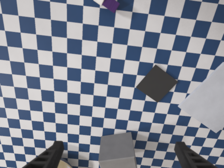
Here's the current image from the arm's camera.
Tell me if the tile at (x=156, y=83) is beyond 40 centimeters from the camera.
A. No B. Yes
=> A
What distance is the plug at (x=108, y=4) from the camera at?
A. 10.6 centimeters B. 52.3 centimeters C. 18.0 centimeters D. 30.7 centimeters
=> C
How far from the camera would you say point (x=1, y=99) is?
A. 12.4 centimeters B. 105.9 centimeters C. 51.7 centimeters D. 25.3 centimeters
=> D
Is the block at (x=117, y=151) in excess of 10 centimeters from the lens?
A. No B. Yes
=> B
